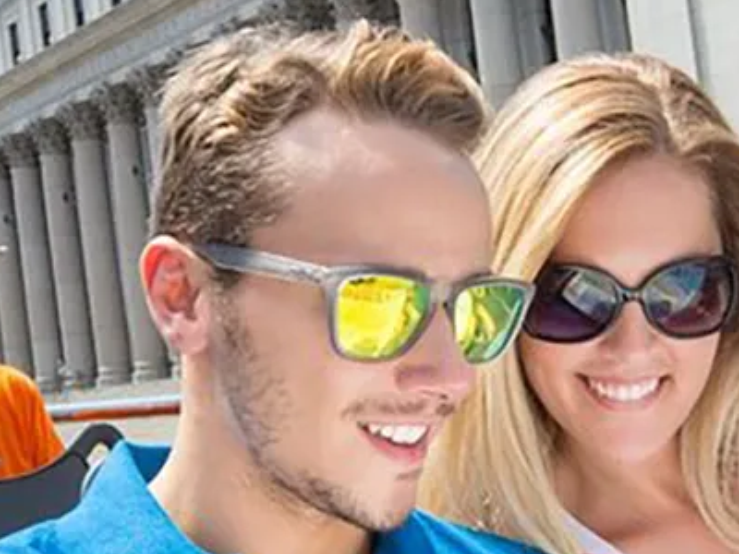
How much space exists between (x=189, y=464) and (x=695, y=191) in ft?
4.00

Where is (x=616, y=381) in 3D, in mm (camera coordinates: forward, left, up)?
(2667, -450, -190)

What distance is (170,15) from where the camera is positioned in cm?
4638

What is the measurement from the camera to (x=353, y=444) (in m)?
1.80

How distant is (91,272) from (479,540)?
5270cm

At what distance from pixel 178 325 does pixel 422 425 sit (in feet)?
1.15

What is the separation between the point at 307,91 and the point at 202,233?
8.8 inches

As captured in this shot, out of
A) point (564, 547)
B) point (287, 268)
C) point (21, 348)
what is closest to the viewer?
point (287, 268)

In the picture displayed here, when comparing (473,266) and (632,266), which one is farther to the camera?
(632,266)

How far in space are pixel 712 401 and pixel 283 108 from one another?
4.40 feet

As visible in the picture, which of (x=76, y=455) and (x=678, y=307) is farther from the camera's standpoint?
(x=76, y=455)

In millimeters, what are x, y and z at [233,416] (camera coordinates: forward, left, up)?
(1865, 169, -175)

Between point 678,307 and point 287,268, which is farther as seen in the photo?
point 678,307

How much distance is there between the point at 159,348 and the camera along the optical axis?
52.0 metres

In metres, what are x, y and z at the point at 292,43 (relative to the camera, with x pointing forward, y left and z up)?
(1.98, 0.10, 0.31)

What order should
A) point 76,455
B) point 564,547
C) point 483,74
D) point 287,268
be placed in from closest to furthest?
point 287,268, point 564,547, point 76,455, point 483,74

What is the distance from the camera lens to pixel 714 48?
27.1 m

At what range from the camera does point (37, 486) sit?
190 inches

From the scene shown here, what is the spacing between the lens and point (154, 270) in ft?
6.34

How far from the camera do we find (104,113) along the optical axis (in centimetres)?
5185

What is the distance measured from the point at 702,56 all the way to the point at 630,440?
25639mm

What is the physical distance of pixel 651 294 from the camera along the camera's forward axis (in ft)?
8.61

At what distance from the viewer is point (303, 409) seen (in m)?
1.80
